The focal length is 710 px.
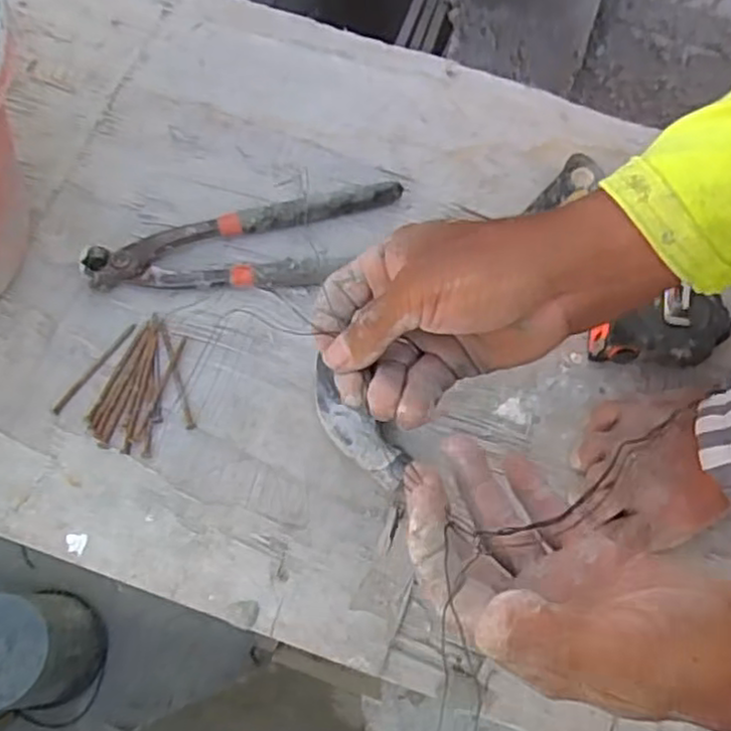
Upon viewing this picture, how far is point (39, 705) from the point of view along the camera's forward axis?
2026mm

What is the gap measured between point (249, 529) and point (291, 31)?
0.398 metres

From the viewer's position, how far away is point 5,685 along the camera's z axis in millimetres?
1721

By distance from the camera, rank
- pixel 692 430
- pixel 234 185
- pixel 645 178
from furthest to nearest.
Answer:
pixel 234 185 > pixel 692 430 > pixel 645 178

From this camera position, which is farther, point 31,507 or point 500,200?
point 500,200

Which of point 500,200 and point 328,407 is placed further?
point 500,200

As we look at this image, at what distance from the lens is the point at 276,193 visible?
0.517 metres

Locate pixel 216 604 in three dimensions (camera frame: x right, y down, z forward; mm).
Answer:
(-86, 139, 414)

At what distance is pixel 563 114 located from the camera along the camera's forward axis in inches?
21.88

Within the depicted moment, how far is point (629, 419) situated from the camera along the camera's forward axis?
0.456 m

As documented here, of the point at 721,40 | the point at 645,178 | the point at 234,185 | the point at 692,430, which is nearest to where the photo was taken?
the point at 645,178

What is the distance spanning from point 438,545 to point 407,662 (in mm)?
176

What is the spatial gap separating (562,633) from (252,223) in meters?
0.352

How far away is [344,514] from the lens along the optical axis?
1.436 feet

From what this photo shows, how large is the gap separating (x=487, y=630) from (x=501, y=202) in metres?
0.369

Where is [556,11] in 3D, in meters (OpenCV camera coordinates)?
(0.198, -0.367, 0.737)

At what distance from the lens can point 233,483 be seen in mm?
441

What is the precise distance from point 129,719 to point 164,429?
1.873 meters

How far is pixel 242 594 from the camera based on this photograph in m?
0.417

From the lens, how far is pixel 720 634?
8.83 inches

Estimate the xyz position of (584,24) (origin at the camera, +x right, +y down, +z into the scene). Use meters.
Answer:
(0.229, -0.357, 0.746)

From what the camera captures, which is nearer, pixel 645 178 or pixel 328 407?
pixel 645 178

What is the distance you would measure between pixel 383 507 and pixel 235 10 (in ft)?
1.394
